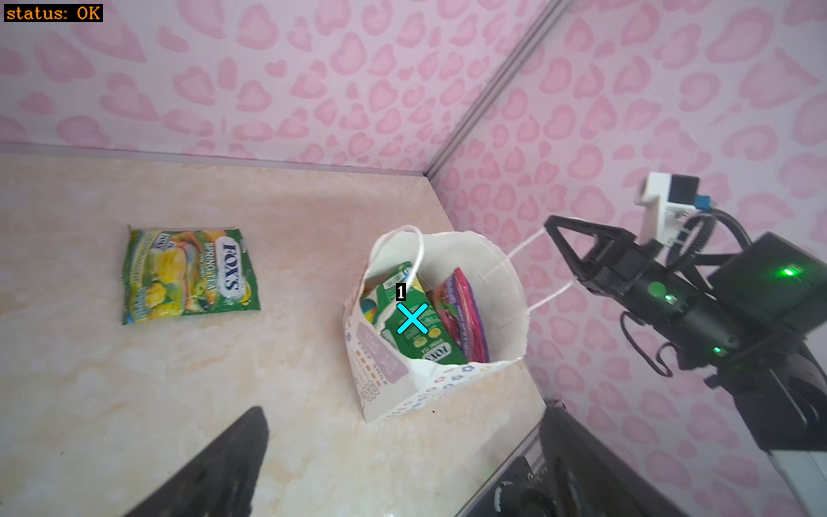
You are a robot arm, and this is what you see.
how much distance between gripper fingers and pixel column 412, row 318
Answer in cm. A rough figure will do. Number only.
32
